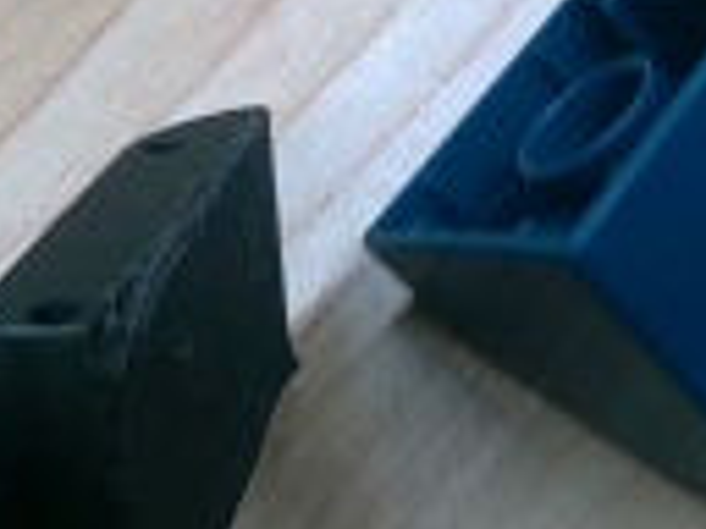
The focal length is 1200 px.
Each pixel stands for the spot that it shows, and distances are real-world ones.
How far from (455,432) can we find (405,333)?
0.41 inches

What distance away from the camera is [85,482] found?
0.238 feet

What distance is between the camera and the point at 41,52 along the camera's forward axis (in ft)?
0.422

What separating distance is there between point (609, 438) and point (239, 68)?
0.174ft

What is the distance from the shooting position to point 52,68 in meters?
0.127

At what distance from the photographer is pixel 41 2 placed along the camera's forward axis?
5.16 inches

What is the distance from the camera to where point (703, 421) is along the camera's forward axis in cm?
7.6

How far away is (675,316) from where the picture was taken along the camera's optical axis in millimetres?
73

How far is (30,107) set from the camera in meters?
0.126

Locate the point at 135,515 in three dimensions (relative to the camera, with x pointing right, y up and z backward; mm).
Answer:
(-12, -15, -73)

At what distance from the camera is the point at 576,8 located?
0.316 ft

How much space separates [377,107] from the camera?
0.392ft

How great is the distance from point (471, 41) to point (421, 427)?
40 millimetres

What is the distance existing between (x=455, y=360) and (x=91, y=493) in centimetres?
4.2

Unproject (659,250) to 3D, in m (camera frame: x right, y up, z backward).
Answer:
(0.019, 0.001, -0.072)

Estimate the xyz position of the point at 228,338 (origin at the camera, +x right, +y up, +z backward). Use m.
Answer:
(-0.008, -0.005, -0.086)
